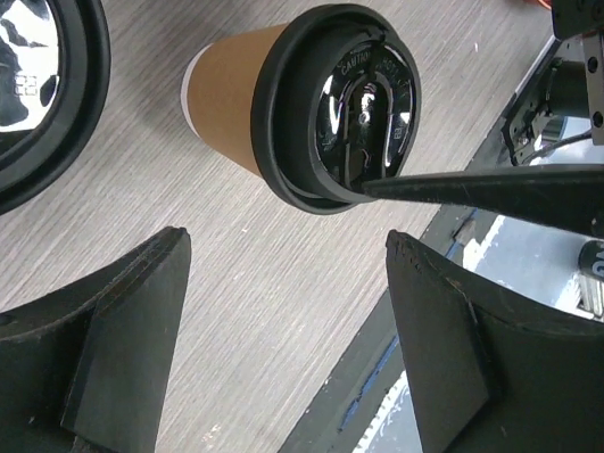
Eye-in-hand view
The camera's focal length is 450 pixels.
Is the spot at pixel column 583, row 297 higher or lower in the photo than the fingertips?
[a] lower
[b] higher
[a] lower
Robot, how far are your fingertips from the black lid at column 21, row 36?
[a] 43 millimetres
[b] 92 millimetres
[b] 92 millimetres
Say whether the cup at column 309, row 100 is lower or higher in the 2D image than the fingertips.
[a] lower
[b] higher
[b] higher
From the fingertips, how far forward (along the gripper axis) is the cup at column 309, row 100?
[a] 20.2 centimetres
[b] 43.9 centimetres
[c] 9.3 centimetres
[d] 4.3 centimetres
[d] 4.3 centimetres
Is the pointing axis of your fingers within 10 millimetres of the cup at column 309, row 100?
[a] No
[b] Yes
[a] No
